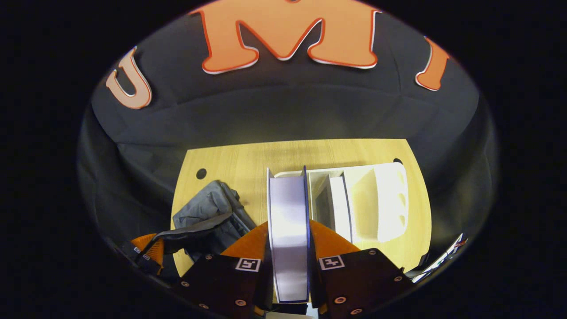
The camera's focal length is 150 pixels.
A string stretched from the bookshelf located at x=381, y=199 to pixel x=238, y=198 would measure 44.4 centimetres.
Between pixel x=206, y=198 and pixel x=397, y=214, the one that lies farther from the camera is pixel x=206, y=198.
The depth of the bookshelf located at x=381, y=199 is 27.0 centimetres.
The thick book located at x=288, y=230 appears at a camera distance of 11.0 centimetres.
